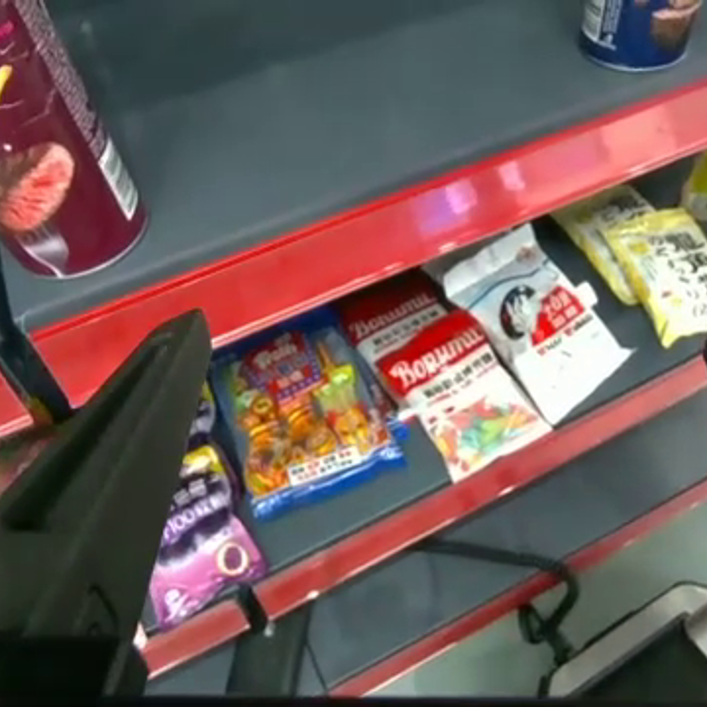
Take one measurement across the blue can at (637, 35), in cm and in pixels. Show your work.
Actual size: about 5.9 cm
Endpoints: (582, 35), (688, 35)
Size in pixels = 688 - 582 = 106 px
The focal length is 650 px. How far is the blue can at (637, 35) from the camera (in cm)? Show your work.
Depth = focal length * actual size / size in pixels = 650 * 5.9 / 106 = 36.2 cm
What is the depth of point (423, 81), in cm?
38.0
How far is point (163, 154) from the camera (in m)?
0.352
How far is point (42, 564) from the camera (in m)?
0.074
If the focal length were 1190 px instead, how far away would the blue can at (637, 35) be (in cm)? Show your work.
Depth = focal length * actual size / size in pixels = 1190 * 5.9 / 106 = 66.2 cm
